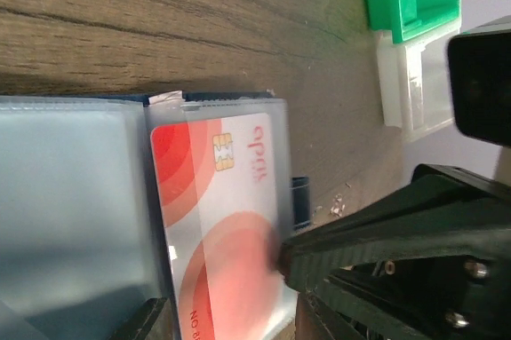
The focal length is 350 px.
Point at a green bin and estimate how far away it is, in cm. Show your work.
Pixel: (409, 5)
Opposite edges: (368, 9), (459, 9)
Size in pixels = 459 - 368 = 91 px
Actual size ≈ 9.0 cm
Distance from the camera = focal length * actual size / size in pixels = 350 * 9.0 / 91 = 34.6 cm
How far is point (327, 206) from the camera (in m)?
0.253
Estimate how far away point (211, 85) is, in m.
0.134
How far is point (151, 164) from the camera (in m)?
0.092
